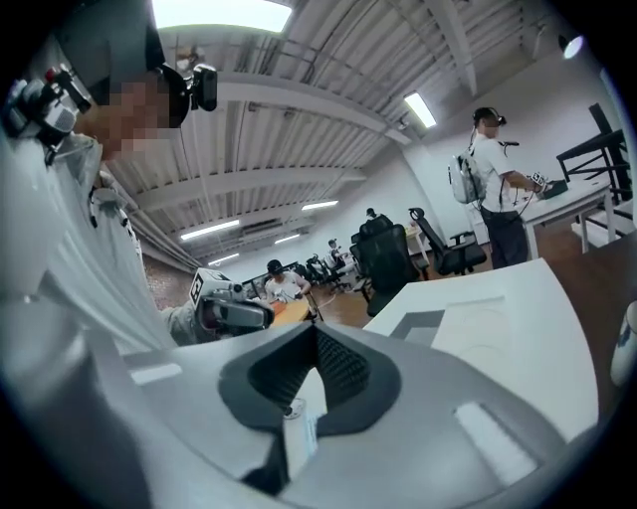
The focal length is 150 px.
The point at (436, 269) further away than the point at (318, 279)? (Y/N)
N
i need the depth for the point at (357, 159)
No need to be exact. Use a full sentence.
The point at (357, 159) lies at roughly 3.8 meters from the camera.
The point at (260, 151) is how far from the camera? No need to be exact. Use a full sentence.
The point at (260, 151) has a depth from the camera of 2.2 meters.
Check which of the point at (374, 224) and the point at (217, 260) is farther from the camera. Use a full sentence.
Given the point at (374, 224) and the point at (217, 260), the farther one from the lens is the point at (217, 260).
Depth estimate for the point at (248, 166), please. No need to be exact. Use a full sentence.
From the lens, the point at (248, 166) is about 2.4 meters away.
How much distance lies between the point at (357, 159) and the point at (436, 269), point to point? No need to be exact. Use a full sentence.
A string stretched from the point at (357, 159) to the point at (436, 269) would measure 3.6 meters.
